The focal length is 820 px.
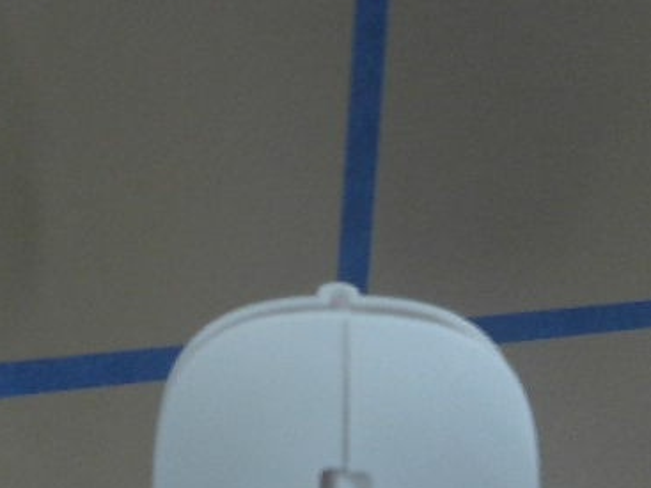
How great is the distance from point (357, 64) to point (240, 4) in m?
0.04

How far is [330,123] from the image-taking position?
23.1cm

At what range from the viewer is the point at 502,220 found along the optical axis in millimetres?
258

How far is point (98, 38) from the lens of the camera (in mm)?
204

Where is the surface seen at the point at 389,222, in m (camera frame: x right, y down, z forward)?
(0.019, -0.006, 0.247)

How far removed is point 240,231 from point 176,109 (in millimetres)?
39

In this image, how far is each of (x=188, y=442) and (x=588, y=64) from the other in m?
0.18

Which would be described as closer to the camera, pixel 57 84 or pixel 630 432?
pixel 57 84

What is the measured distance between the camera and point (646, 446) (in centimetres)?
30.4

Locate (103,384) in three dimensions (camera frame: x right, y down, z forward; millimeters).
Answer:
(-63, 40, 232)

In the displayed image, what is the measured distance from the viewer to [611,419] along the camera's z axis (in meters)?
0.29

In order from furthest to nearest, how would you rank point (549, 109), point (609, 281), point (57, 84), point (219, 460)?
point (609, 281)
point (549, 109)
point (57, 84)
point (219, 460)

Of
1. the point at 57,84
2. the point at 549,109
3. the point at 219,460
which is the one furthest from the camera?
the point at 549,109

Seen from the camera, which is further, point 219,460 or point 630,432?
point 630,432

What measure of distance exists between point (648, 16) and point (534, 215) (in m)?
0.07

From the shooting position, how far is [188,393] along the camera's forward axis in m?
0.13

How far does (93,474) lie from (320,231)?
0.10 m

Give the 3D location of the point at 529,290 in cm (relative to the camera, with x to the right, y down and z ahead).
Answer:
(6.5, 1.5, 27.0)

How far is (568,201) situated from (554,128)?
2.4cm

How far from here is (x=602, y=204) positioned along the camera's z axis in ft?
0.88

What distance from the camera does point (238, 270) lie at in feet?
0.77

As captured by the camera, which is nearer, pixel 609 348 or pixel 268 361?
pixel 268 361

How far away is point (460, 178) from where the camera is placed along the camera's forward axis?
0.25 meters
